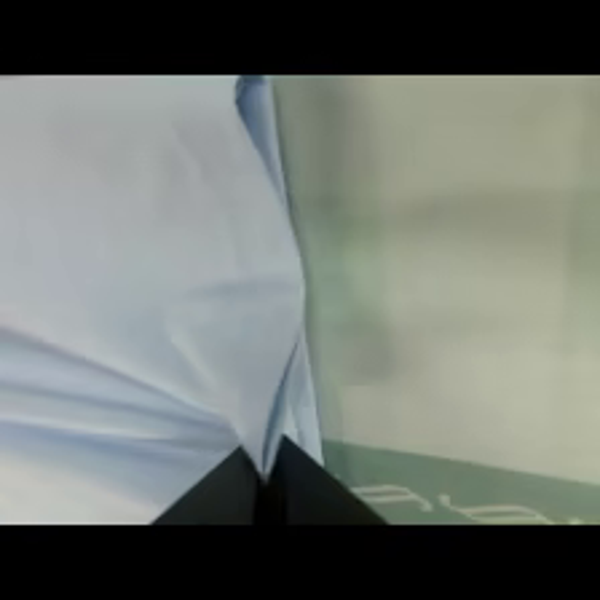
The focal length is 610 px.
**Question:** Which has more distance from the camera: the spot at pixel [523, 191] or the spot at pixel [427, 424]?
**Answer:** the spot at pixel [427, 424]

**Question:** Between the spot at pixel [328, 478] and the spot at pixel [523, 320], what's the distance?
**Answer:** about 6.6 centimeters

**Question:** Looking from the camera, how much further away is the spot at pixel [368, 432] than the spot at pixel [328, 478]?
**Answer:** about 4.7 centimeters

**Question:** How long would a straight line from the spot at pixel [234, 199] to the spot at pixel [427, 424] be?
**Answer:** about 9.2 centimeters

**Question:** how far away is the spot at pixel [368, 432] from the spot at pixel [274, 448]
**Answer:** about 3.9 centimeters

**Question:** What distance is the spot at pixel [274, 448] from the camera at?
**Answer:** about 18.2 centimeters

